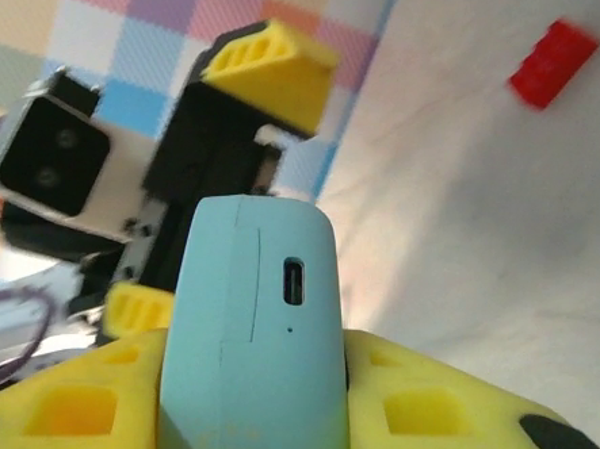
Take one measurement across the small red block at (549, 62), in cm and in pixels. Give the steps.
True size ≈ 3.6 cm
Endpoints: (532, 49), (570, 79)
Size in the image = √((570 - 532)² + (79 - 49)²) = 48 px
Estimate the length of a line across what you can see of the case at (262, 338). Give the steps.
True size ≈ 2.5 cm
Endpoints: (167, 338), (341, 338)
Size in the image = 341 - 167 = 174 px
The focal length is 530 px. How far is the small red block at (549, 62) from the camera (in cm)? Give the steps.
Depth = focal length · true size / size in the image = 530 · 3.6 / 48 = 39.8 cm
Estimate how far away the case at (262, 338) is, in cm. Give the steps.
Depth = focal length · true size / size in the image = 530 · 2.5 / 174 = 7.6 cm
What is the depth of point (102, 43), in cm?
72.6
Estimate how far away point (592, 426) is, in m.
0.32
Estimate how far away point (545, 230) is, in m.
0.39
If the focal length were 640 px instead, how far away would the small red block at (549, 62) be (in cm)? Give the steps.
Depth = focal length · true size / size in the image = 640 · 3.6 / 48 = 48.0 cm
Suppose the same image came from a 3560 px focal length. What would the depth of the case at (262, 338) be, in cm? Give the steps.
Depth = focal length · true size / size in the image = 3560 · 2.5 / 174 = 51.1 cm
